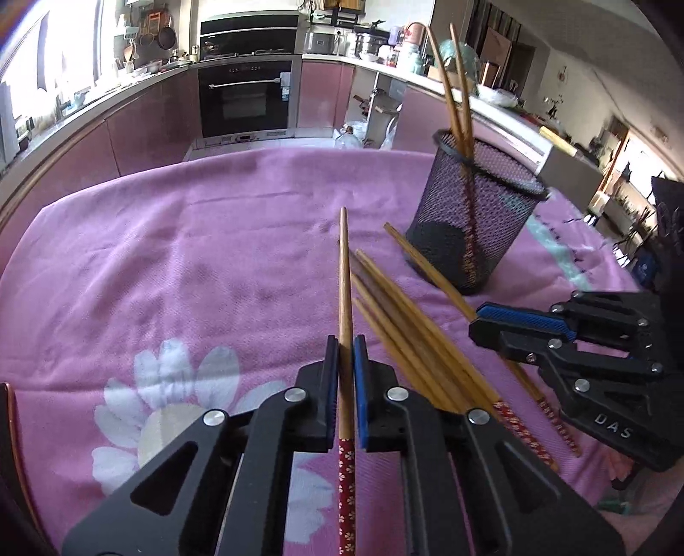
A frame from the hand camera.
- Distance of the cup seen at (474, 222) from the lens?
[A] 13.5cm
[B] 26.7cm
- A
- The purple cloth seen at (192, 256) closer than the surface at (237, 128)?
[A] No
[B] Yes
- B
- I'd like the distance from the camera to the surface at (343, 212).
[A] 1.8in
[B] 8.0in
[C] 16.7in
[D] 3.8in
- B
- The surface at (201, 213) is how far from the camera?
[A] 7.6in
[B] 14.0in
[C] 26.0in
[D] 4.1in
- A
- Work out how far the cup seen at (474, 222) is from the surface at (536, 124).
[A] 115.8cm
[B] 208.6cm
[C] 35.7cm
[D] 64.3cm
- A
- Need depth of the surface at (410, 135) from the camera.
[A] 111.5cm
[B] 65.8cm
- A
